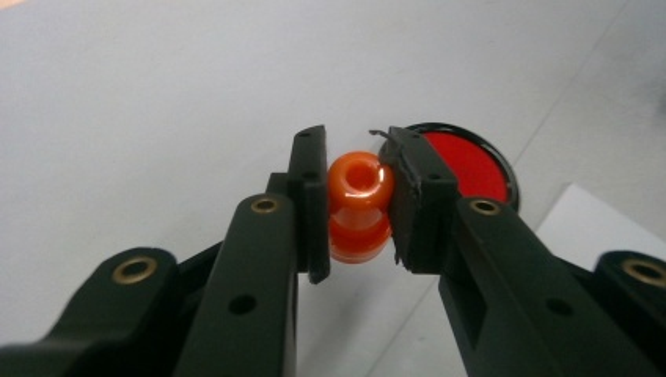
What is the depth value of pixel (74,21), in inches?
8.3 inches

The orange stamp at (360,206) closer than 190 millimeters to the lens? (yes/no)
yes

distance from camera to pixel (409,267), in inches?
3.5 inches

